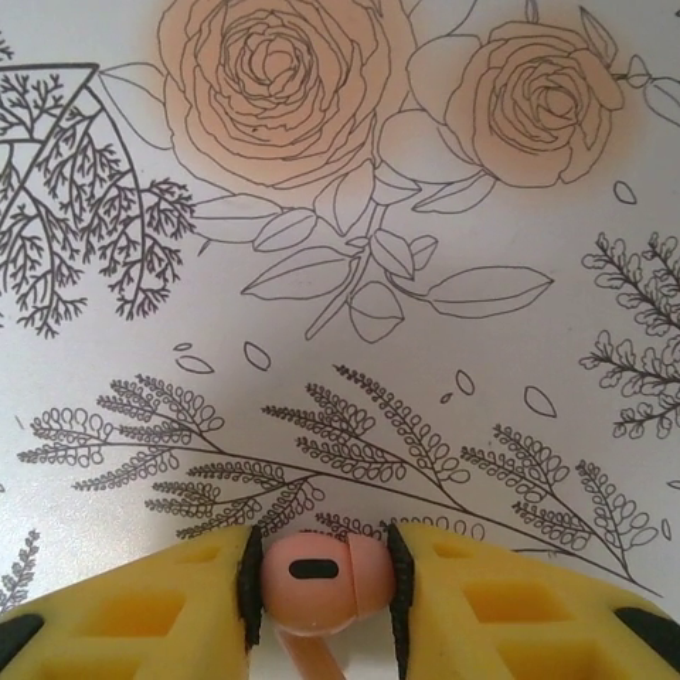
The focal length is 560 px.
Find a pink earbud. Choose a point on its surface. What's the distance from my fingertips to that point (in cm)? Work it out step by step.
Where the fingertips would meet: pixel (325, 550), depth: about 9.3 cm
Pink earbud: pixel (322, 581), depth: about 8.6 cm
Ahead = object depth - fingertip depth = 8.6 - 9.3 = -0.7 cm
Right of the fingertips: about -0.1 cm
Down from the fingertips: about 0.2 cm
Total distance = sqrt(ahead^2 + right^2 + down^2) = sqrt((-0.7)^2 + (-0.1)^2 + 0.2^2) = 0.7 cm
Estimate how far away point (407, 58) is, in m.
0.087
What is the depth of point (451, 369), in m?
0.091
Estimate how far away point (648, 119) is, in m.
0.089
